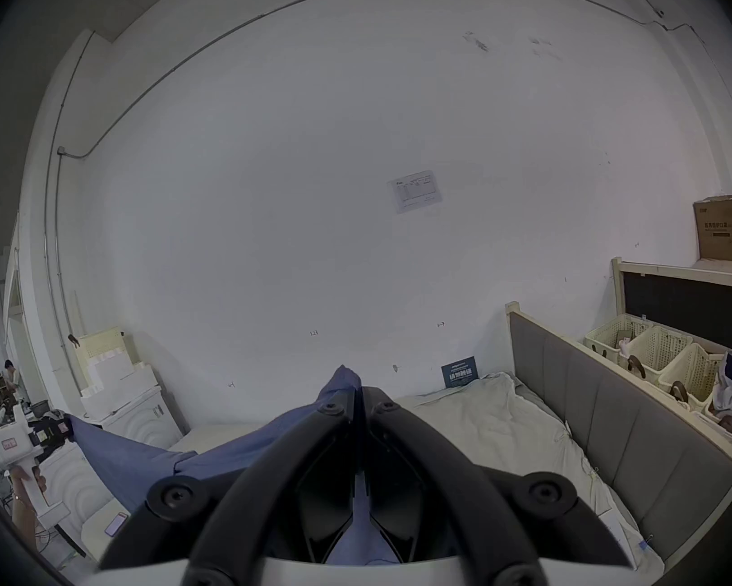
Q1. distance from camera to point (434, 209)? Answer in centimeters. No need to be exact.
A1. 112 cm.

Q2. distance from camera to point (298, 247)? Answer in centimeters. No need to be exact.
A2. 121 cm.

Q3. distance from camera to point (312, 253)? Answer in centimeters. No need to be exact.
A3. 120 cm.

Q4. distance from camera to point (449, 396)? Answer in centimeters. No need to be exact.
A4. 112 cm.

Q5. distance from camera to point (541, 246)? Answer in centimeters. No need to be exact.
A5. 109 cm.

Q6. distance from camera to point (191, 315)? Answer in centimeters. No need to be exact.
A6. 133 cm.

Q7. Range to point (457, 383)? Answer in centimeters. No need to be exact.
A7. 123 cm.

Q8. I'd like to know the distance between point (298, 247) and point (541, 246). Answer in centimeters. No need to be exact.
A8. 123 cm.

